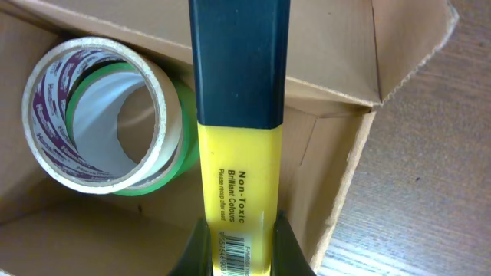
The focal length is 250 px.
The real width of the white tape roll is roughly 94 mm.
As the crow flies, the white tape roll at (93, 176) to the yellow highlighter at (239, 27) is 146 mm.
